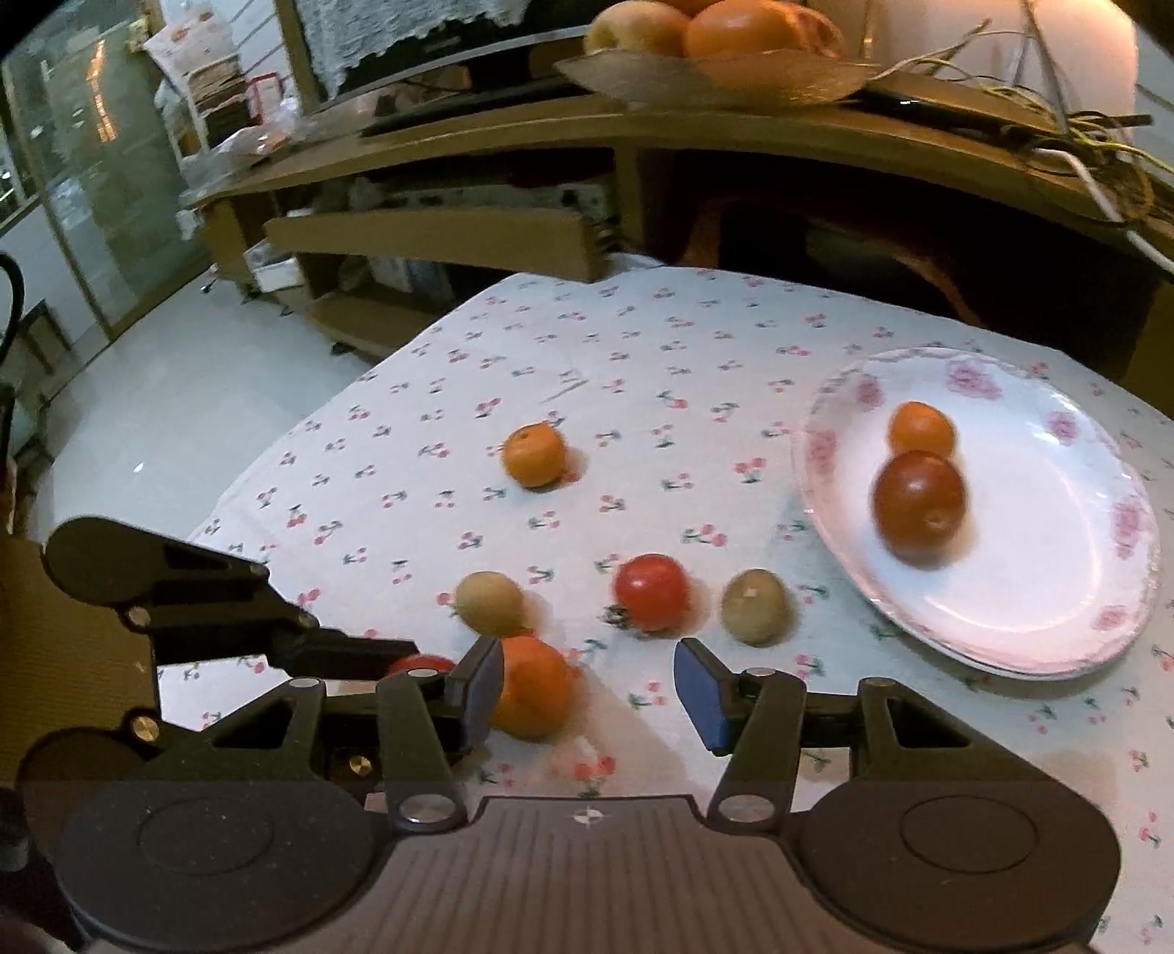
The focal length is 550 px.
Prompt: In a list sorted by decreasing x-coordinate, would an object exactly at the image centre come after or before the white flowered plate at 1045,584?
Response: After

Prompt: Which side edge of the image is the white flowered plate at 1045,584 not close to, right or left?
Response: Left

